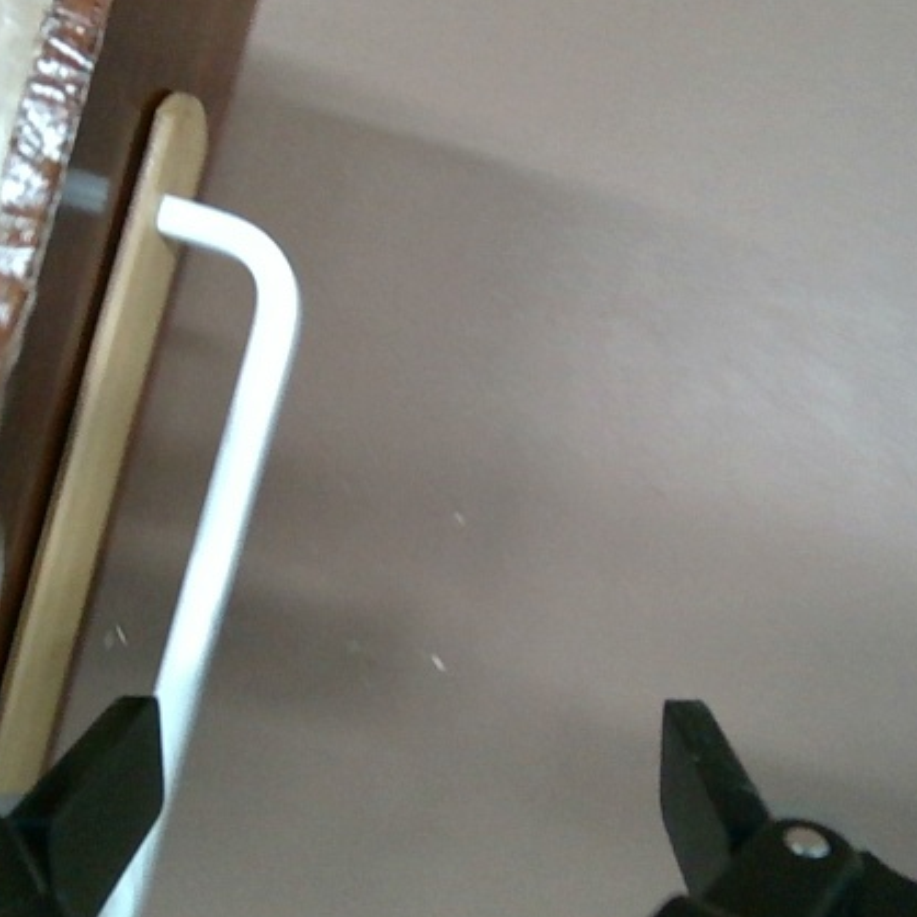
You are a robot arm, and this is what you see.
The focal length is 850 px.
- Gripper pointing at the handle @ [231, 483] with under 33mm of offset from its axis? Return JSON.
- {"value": false}
